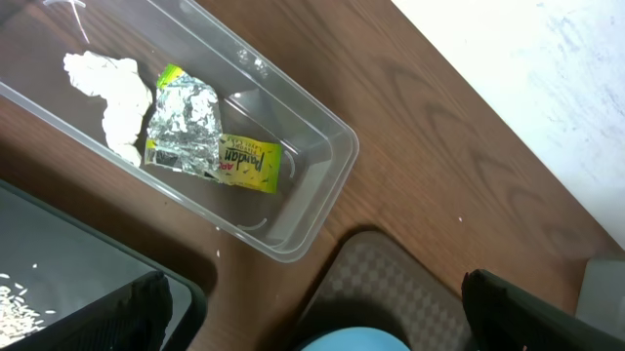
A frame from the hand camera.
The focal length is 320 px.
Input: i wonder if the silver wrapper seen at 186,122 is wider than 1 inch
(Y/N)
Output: Y
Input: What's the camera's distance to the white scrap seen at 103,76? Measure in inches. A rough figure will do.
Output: 10 inches
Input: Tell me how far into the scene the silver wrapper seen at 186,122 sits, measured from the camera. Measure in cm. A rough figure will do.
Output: 29 centimetres
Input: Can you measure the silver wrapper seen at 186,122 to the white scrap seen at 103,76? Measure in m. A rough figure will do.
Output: 0.07 metres
